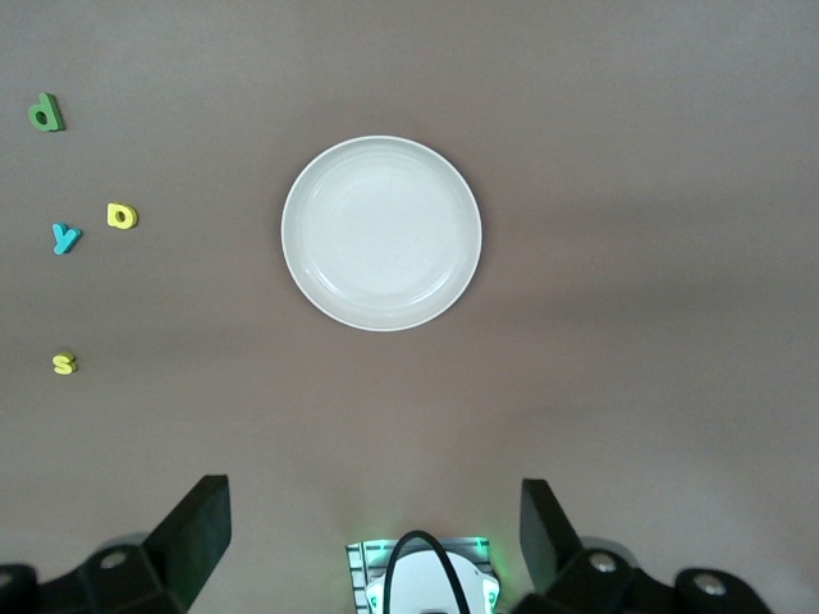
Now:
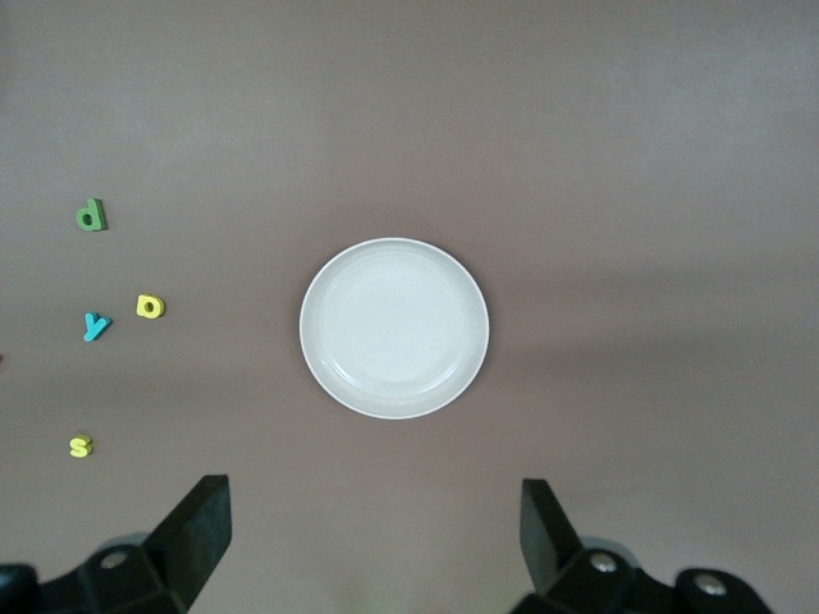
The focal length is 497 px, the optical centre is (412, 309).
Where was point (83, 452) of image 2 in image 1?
[68, 369]
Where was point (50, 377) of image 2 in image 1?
[24, 293]
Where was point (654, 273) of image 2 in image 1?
[659, 175]
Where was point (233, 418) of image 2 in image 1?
[218, 333]
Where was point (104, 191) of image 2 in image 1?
[56, 84]
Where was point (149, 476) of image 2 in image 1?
[136, 392]
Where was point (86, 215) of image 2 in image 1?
[39, 113]
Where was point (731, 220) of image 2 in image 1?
[746, 115]
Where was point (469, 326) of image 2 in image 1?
[460, 234]
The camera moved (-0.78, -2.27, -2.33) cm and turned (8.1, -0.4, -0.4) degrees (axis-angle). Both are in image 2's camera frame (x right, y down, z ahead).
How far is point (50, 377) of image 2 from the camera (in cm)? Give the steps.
Same point in image 1: (24, 293)
Lens distortion: small
Corrected for the turn = (24, 293) rotated by (-8.1, 0.4, 0.4) degrees = (27, 361)
Shift in x = 27 - 50 = -23 px
Pixels from centre = 27 - 412 = -385 px
Depth = (focal length × move right - pixels from centre × move ahead) / shift = (497 × (-0.78) - (-385) × (-2.33)) / (-23) = (-387.66 - 897.05) / (-23) = -1284.71 / (-23) = 55.9 cm
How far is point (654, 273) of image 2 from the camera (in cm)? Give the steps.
Same point in image 1: (659, 175)
Lens distortion: small
Corrected for the turn = (659, 175) rotated by (-8.1, 0.4, 0.4) degrees = (657, 249)
Shift in y = 249 - 273 = -24 px
Pixels from centre = 249 - 309 = -60 px
Depth = (focal length × move down - pixels from centre × move ahead) / shift = (497 × (-2.27) - (-60) × (-2.33)) / (-24) = (-1128.19 - 139.8) / (-24) = -1267.99 / (-24) = 52.8 cm
